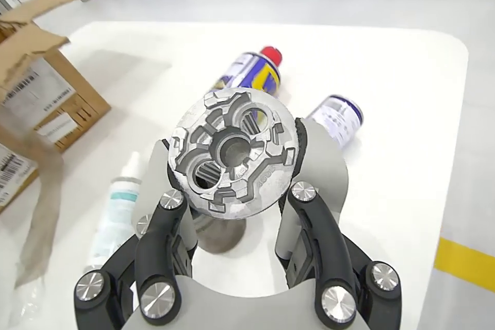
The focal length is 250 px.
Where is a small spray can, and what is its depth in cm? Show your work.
Pixel: (336, 113)
Opposite edges: (322, 101), (355, 133)
Size in the image = √((355 − 322)² + (133 − 101)²) = 46 px
Physical size ≈ 4.2 cm
Distance = focal length × physical size / size in the image = 250 × 4.2 / 46 = 22.8 cm
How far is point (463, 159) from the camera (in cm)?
83.7
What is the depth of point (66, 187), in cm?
34.3
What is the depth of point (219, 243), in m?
0.206
